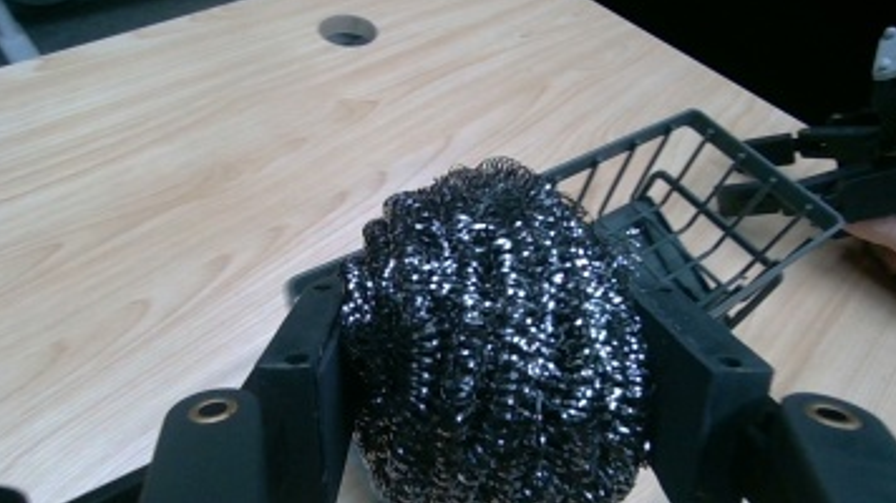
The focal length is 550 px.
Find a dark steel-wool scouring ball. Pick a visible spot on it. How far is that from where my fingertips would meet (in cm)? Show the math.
Where the fingertips would meet: at (479, 320), depth ≈ 11.4 cm
Dark steel-wool scouring ball: at (494, 343), depth ≈ 7.5 cm
Ahead = object depth − fingertip depth = 7.5 − 11.4 = -3.9 cm
Right of the fingertips ≈ -0.1 cm
Down from the fingertips ≈ 0.1 cm
Total distance = √(ahead² + right² + down²) = √((-3.9)² + (-0.1)² + 0.1²) = 3.9 cm
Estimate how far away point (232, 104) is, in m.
0.388
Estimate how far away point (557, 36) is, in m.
0.502
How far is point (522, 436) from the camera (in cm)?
7.5
